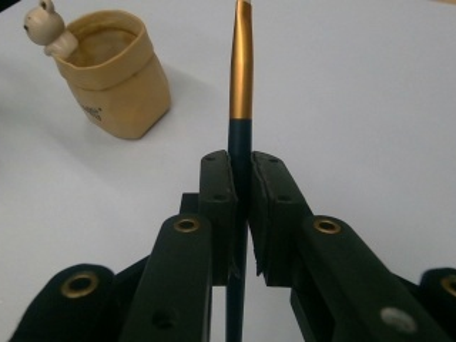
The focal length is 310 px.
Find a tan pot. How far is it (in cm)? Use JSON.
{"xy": [111, 70], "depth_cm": 21.0}
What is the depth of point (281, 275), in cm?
8.0
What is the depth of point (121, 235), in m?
0.217
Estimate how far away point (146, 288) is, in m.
0.053
